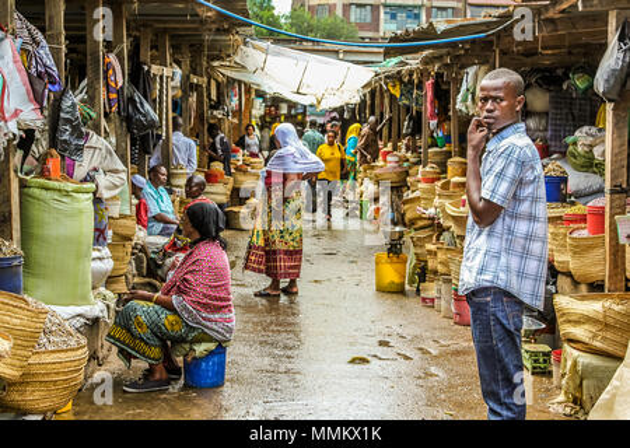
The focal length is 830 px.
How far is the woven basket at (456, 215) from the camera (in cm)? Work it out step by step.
Opposite edges: (454, 202), (461, 236)
True size ≈ 34.4 cm
Size in the image = √((461 - 454)² + (236 - 202)²) = 35 px
Depth = focal length × true size / size in the image = 830 × 34.4 / 35 = 815.8 cm
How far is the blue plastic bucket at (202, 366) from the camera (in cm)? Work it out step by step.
Opposite edges: (218, 345), (217, 387)
True size ≈ 29.1 cm
Size in the image = √((218 - 217)² + (387 - 345)²) = 42 px
Depth = focal length × true size / size in the image = 830 × 29.1 / 42 = 575.1 cm
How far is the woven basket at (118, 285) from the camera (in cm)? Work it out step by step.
Opposite edges: (105, 286), (129, 286)
True size ≈ 20.9 cm
Size in the image = 129 - 105 = 24 px
Depth = focal length × true size / size in the image = 830 × 20.9 / 24 = 722.8 cm
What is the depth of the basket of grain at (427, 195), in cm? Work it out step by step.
Opposite edges: (427, 183), (426, 208)
True size ≈ 33.8 cm
Size in the image = √((427 - 426)² + (208 - 183)²) = 25 px
Depth = focal length × true size / size in the image = 830 × 33.8 / 25 = 1122.2 cm
